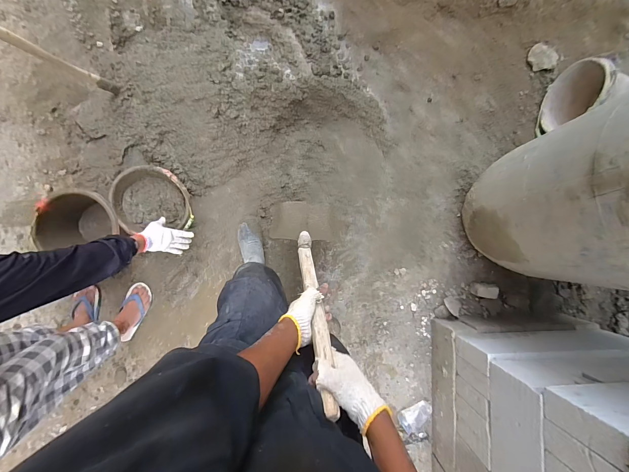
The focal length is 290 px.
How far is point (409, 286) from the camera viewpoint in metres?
1.29

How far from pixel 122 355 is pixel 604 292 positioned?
213.4 centimetres

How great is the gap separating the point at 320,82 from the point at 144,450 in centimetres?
125.6

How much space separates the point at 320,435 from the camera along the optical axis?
40.5 centimetres

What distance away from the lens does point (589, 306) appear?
1.30 m

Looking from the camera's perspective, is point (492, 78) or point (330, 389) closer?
point (330, 389)

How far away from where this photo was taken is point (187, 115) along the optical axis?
3.838 feet

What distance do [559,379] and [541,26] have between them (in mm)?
1522

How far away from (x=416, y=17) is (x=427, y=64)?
23.0 centimetres

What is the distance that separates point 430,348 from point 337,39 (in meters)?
1.47

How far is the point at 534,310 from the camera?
4.321 feet

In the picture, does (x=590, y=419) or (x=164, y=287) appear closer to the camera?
(x=590, y=419)

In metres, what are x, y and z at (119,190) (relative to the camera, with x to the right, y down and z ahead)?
(-0.738, -0.174, 1.099)

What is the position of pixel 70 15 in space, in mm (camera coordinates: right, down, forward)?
(-1056, -955, 1255)

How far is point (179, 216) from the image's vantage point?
113.9cm

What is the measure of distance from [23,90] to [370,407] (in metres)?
1.79

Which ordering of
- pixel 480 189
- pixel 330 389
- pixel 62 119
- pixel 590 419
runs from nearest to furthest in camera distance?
pixel 330 389 < pixel 590 419 < pixel 480 189 < pixel 62 119

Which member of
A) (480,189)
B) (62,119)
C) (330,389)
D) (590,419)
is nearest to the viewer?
(330,389)

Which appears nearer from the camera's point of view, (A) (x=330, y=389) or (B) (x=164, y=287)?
(A) (x=330, y=389)

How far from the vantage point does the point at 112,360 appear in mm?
1250

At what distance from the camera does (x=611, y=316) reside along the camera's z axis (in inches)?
50.32

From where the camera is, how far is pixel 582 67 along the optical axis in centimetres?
112.7

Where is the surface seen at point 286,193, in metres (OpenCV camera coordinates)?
(-0.124, -0.188, 1.275)
